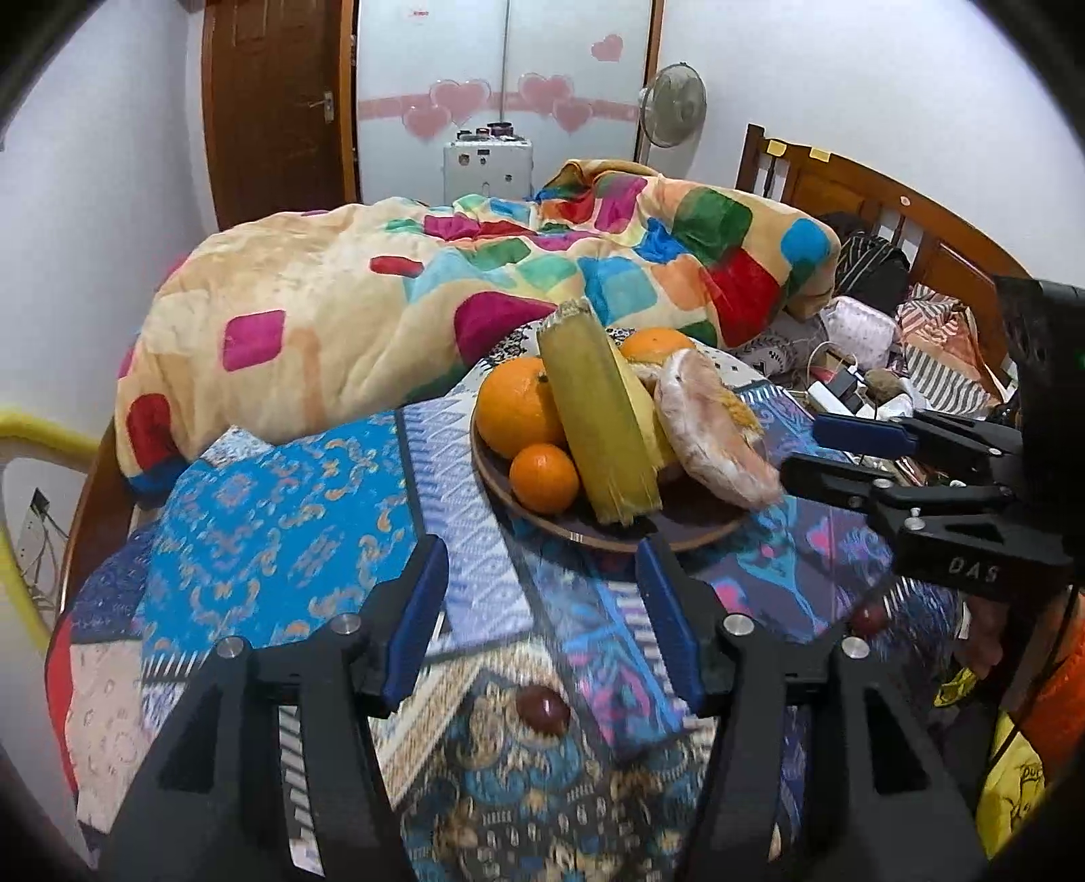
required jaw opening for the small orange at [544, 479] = 3 cm
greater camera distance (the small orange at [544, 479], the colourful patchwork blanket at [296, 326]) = the colourful patchwork blanket
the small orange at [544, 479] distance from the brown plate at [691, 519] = 9 cm
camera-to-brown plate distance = 22 cm
